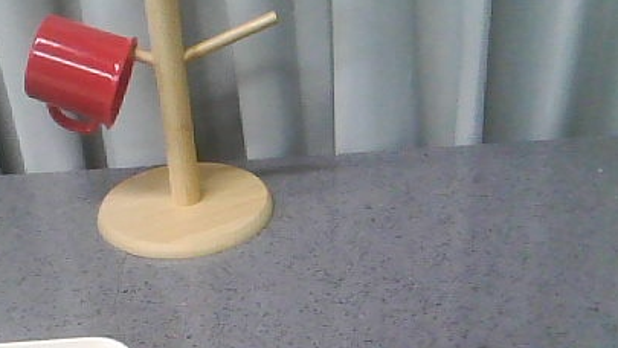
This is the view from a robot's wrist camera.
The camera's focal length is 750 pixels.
To fit around the red mug, the fingers should spread 2.8in.
The camera is separated from the red mug by 21.6in.
